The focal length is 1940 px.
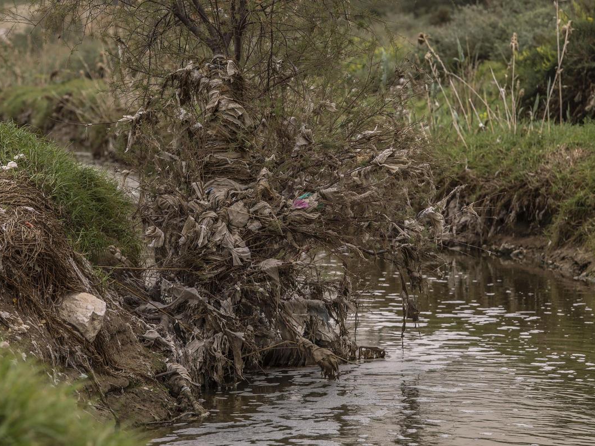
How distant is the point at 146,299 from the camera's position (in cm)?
1704

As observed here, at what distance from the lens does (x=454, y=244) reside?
33990mm

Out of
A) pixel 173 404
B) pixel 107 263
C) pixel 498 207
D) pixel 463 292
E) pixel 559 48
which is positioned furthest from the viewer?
pixel 559 48

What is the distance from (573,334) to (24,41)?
57.3m

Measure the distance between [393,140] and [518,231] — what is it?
14812mm

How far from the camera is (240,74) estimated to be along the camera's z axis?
17.1 m

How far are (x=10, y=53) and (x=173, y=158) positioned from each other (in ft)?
141

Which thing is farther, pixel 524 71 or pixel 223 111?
pixel 524 71

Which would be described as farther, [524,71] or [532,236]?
[524,71]

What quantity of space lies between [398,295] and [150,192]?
25.7ft

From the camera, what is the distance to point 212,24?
60.2ft

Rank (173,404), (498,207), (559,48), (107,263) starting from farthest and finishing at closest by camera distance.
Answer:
(559,48), (498,207), (107,263), (173,404)

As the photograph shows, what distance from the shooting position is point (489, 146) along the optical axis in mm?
33619

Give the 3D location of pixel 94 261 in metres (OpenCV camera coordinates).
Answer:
(-1.80, 0.34, 17.19)

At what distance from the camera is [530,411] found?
14.2m

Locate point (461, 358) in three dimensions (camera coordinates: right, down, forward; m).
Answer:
(1.51, 1.25, 17.84)

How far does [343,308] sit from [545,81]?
68.9 feet

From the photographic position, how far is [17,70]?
6009 centimetres

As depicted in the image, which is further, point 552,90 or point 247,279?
point 552,90

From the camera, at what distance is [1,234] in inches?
555

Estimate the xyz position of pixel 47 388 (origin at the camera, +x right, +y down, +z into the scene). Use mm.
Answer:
(-1028, 680, 7973)

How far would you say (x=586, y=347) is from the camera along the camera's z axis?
61.1ft

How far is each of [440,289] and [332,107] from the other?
9.30 metres
